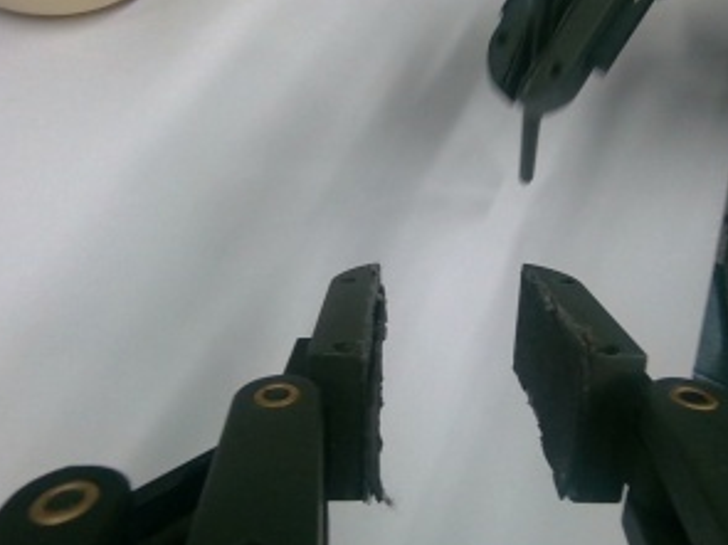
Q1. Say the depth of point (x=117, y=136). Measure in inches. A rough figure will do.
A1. It's roughly 9 inches from the lens.

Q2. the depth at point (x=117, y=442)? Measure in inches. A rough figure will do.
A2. About 7 inches.

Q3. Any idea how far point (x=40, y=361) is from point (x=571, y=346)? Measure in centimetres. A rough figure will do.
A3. Somewhere around 18 centimetres.

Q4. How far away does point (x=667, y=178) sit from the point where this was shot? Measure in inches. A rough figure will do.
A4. The depth is 10 inches.

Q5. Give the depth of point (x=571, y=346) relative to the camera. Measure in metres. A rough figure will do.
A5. The depth is 0.08 metres.

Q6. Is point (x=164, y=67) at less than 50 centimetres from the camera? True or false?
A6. True.

